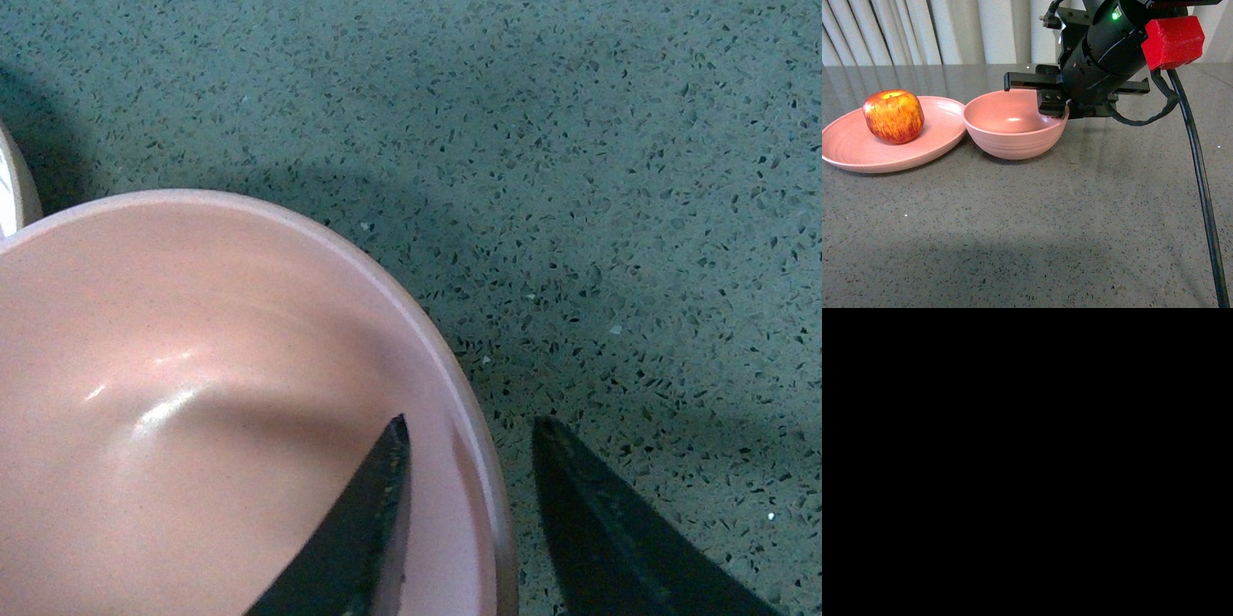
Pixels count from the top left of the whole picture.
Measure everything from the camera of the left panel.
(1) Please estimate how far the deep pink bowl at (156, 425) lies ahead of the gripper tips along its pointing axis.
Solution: Around 0.031 m to go.
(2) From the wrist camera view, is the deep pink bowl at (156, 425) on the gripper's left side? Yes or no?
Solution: yes
